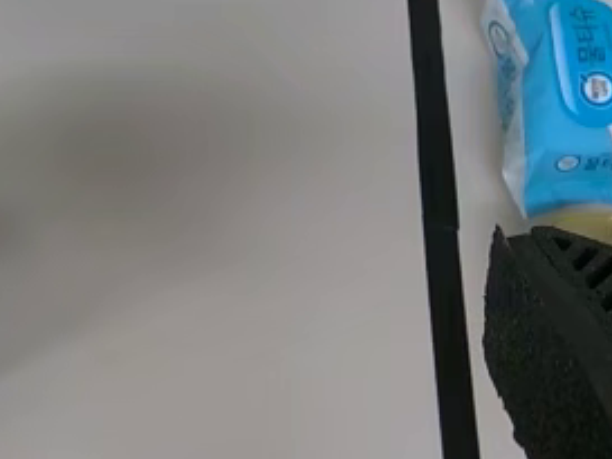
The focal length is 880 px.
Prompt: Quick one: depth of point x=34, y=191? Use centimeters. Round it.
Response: Roughly 47 cm from the viewpoint.

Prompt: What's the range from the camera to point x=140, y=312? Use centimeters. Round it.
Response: Around 45 cm.

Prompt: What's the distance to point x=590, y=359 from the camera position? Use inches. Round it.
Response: Maybe 3 in.

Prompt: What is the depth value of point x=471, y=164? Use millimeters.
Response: 498 mm, roughly.

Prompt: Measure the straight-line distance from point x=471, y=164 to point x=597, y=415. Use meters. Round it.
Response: Best guess: 0.42 m.

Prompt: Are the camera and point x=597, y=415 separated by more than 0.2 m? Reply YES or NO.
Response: NO

